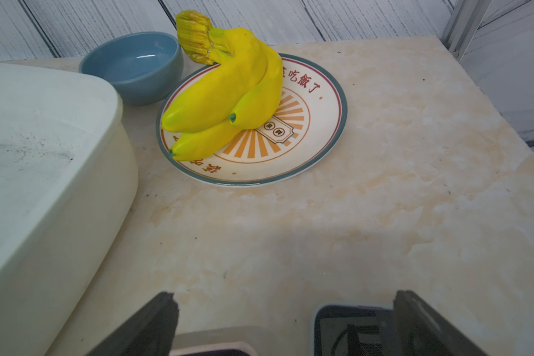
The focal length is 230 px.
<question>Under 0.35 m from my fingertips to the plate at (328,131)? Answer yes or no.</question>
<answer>Yes</answer>
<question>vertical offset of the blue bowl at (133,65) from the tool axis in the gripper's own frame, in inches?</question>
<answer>Up: 2.3 in</answer>
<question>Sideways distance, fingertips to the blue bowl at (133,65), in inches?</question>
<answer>Left: 8.6 in</answer>
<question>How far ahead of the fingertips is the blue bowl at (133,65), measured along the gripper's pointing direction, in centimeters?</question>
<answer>About 27.9 cm</answer>
